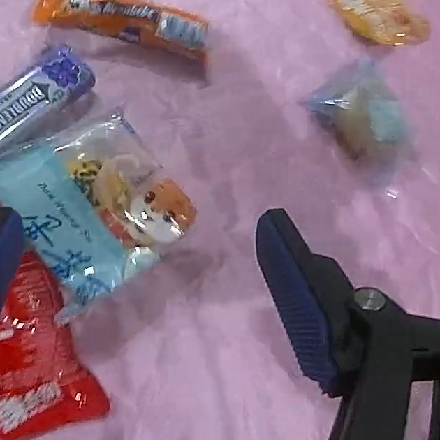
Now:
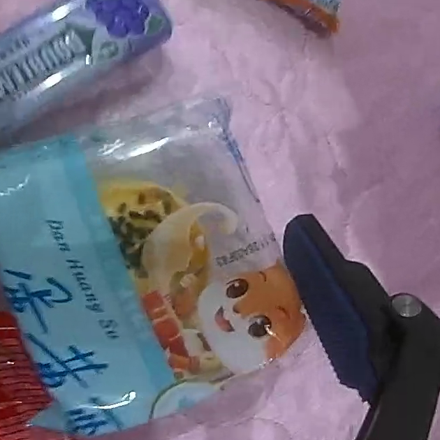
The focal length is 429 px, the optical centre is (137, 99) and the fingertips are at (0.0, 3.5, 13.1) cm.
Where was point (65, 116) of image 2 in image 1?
[38, 134]
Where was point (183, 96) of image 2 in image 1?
[106, 112]
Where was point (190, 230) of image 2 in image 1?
[114, 172]
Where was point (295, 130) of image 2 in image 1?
[185, 128]
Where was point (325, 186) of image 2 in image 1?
[211, 159]
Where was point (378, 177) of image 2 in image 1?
[254, 151]
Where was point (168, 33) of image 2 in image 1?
[93, 81]
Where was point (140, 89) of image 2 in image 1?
[82, 116]
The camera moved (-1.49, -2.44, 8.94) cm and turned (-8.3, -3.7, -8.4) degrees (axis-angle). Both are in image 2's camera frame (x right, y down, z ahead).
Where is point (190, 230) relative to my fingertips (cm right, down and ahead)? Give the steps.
Match in image 1: (114, 172)
Lens distortion: small
With the camera's turn undone = (114, 172) rotated by (8.3, 3.7, 8.4) degrees = (136, 107)
Shift in y = 107 − 230 = -123 px
Pixels from centre = 107 − 99 = 8 px
Depth = (focal length × move down − pixels from centre × move ahead) ÷ shift = (429 × (-2.44) − 8 × 8.94) ÷ (-123) = (-1046.76 − 71.52) ÷ (-123) = -1118.28 ÷ (-123) = 9.1 cm
Right of the camera = (x − centre x) × depth ÷ focal length = (190 − 137) × 9.1 ÷ 429 = 1.1 cm
Down from the camera = (y − centre y) × depth ÷ focal length = (230 − 99) × 9.1 ÷ 429 = 2.8 cm
Offset = (right, down, depth) − fingertips = (1.1, 2.8, 9.1) − (0.0, 3.5, 13.1) = (1.1, -0.7, -4.0) cm
If I closed now, would that point be between the fingertips? maybe
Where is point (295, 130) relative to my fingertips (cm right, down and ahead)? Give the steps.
Match in image 1: (185, 128)
Lens distortion: too large to triangulate
Depth by eye ≈ 14.8 cm
Right of the camera ≈ 5.8 cm
Down from the camera ≈ 1.1 cm
Offset = (right, down, depth) − fingertips = (5.8, 1.1, 14.8) − (0.0, 3.5, 13.1) = (5.8, -2.4, 1.7) cm
If I closed now, would that point be between the fingertips? no
